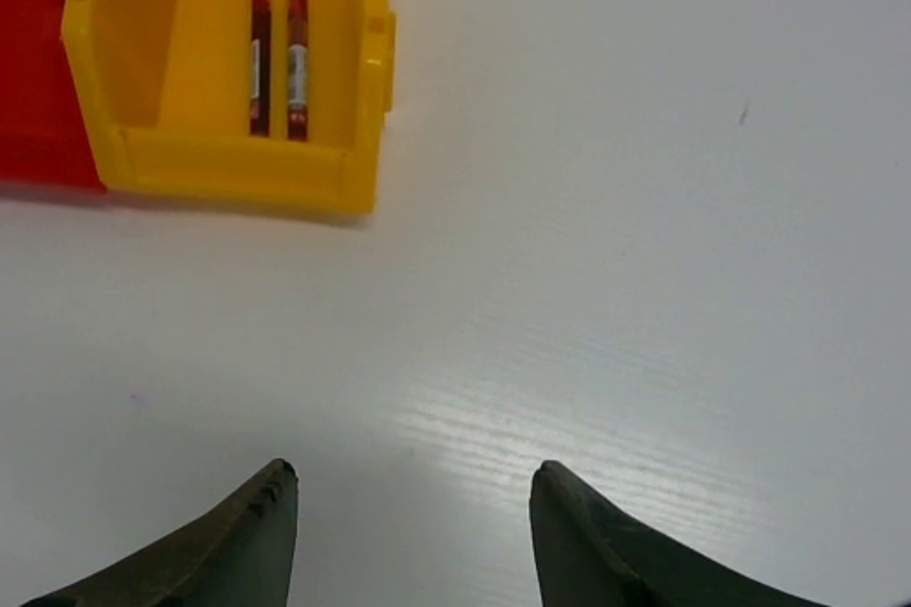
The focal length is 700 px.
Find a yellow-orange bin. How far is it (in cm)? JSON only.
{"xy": [156, 32], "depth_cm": 31.8}
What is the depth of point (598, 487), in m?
0.316
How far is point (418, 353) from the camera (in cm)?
32.2
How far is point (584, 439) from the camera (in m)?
0.319
